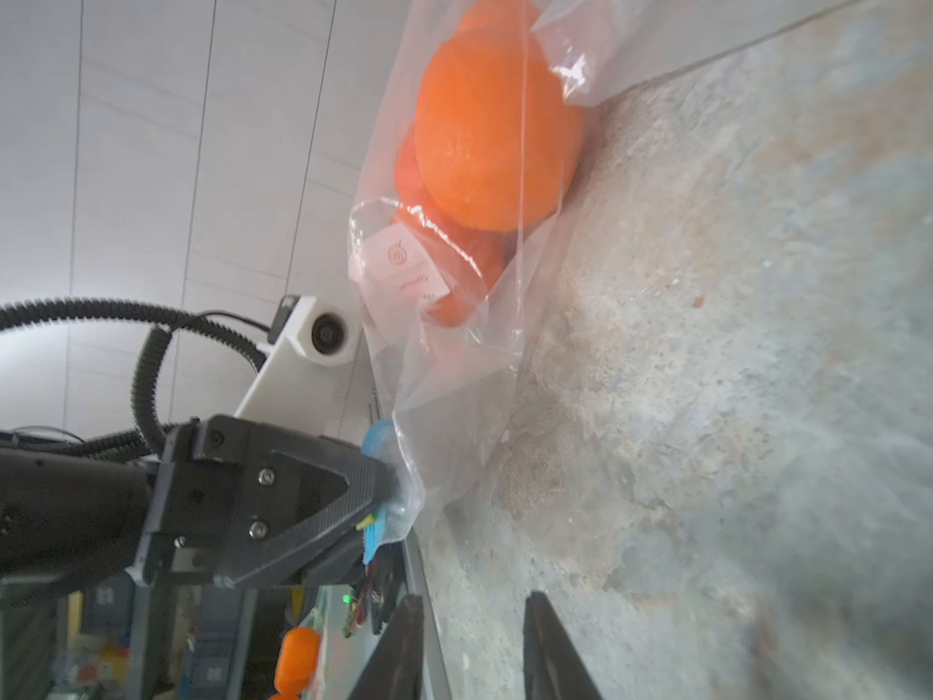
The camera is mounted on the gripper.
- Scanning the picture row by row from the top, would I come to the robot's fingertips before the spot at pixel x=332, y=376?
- No.
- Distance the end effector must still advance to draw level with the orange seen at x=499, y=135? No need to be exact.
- 13 cm ahead.
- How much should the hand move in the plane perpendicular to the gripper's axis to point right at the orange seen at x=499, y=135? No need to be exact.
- Go 1 cm right and 10 cm up.
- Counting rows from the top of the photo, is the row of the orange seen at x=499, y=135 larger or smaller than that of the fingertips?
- The row number is smaller for the orange seen at x=499, y=135.
